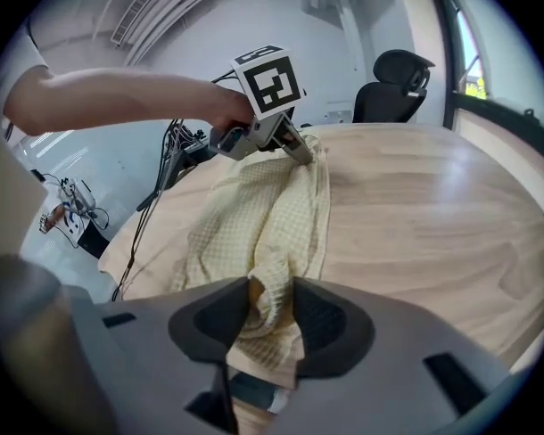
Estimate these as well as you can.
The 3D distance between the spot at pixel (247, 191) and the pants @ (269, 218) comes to eight centimetres.
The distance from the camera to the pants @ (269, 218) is sixteen centimetres.
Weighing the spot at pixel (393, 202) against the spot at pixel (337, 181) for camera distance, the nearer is the spot at pixel (393, 202).
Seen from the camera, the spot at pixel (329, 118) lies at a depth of one hundred twenty-eight centimetres.
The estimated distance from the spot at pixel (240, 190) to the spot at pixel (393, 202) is twenty-three centimetres.
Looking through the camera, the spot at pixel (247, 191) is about twenty-two centimetres away.
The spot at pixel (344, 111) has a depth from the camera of one hundred twenty-two centimetres.
